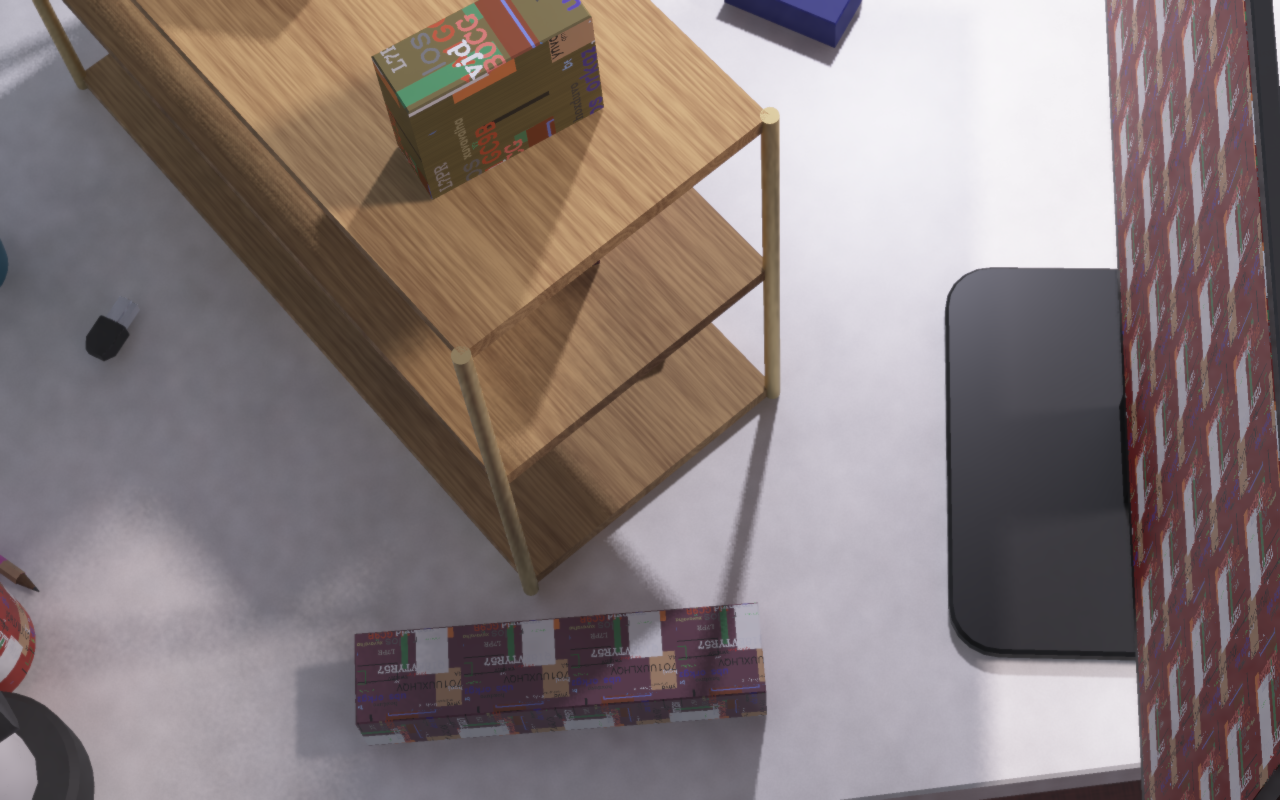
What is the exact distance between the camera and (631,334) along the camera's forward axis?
3.615 feet

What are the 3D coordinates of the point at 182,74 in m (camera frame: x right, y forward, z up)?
(-0.232, 1.175, 0.165)

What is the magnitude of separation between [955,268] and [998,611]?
0.202 metres

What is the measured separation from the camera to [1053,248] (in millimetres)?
1274

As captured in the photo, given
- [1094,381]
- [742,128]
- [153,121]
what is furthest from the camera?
[153,121]

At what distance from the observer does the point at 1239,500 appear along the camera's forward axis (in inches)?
32.87

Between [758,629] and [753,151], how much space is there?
29.9 centimetres

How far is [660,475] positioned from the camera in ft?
4.011

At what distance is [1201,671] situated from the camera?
35.73 inches

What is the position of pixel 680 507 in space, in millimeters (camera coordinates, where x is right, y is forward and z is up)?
(21, 1225, -57)

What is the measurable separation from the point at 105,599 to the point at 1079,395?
526 millimetres

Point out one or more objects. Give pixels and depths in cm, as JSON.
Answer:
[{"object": "box", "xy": [488, 85], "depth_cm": 92.7}]

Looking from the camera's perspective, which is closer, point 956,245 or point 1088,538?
point 1088,538

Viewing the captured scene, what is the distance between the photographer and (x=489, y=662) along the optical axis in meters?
1.154

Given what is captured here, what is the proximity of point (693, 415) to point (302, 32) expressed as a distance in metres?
0.329

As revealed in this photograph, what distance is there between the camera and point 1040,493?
1.206 meters

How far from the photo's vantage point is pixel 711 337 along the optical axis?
1.253 meters
